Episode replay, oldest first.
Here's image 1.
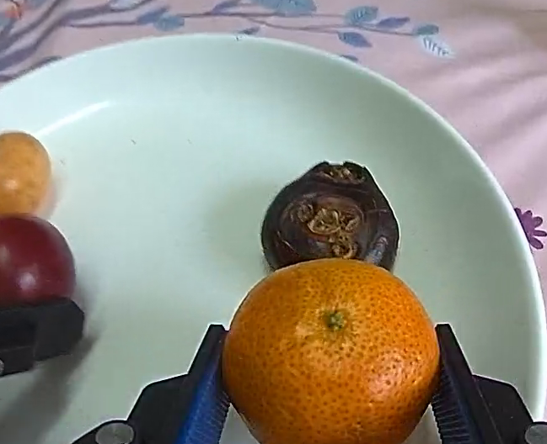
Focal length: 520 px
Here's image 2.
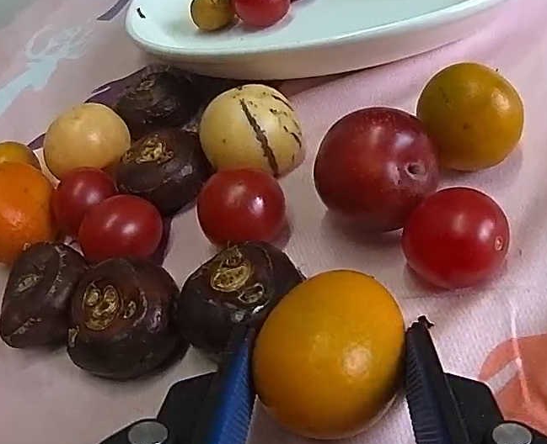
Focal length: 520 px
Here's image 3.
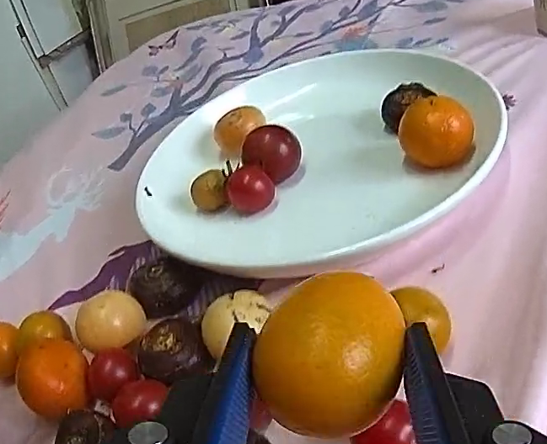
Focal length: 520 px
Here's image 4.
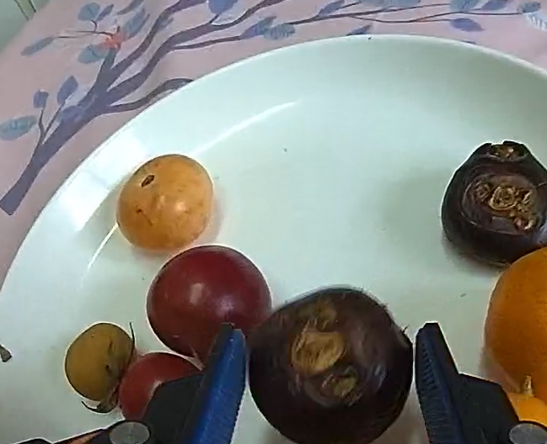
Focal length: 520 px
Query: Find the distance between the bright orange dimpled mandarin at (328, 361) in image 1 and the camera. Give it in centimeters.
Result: ~9.9 cm.
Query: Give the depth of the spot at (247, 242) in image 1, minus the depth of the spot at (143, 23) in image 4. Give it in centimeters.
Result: -22.3 cm.
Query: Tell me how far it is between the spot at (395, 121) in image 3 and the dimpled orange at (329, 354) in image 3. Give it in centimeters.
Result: ~27.9 cm.
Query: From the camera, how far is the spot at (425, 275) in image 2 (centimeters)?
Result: ~14.1 cm.
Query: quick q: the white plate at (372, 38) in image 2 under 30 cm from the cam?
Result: Yes.
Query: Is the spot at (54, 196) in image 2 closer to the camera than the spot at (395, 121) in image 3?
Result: Yes.
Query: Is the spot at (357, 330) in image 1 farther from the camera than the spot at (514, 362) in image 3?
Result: No.
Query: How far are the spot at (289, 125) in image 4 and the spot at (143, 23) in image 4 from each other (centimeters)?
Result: ~24.0 cm.
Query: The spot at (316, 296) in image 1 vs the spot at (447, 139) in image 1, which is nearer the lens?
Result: The spot at (316, 296) in image 1.
